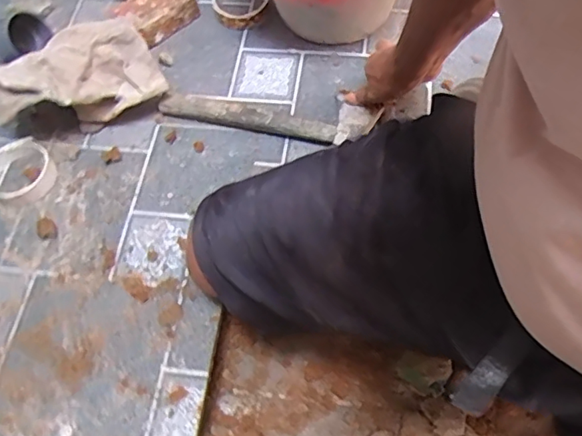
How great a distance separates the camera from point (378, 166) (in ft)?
1.60

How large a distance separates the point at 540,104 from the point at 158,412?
20.86 inches

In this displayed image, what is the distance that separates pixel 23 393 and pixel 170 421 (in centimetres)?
18.4

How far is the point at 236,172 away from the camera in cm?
75.1

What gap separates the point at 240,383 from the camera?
0.71m

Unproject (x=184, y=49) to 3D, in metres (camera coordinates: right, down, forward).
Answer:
(-0.172, -0.275, 0.871)

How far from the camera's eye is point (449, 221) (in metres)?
0.46

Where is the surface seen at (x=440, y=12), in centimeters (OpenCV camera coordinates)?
(15.3, -21.0, 52.9)

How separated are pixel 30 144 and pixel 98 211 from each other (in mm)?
153

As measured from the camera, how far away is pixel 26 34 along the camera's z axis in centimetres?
84.9

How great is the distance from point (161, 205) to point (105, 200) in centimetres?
7.8

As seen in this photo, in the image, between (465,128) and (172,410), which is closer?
(465,128)

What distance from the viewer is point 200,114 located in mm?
777

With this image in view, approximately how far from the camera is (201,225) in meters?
0.59

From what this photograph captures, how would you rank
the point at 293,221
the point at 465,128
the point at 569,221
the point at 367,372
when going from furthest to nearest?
the point at 367,372 → the point at 293,221 → the point at 465,128 → the point at 569,221

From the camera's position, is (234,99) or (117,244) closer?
(117,244)

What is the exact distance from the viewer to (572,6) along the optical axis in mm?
207

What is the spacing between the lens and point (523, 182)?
10.97 inches

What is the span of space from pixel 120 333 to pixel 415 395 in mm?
371

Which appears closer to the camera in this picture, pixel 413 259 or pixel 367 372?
pixel 413 259

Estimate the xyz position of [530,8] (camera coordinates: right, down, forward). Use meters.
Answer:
(0.107, -0.094, 0.230)

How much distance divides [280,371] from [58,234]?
0.35 m

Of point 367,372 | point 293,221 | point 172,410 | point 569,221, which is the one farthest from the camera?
point 367,372
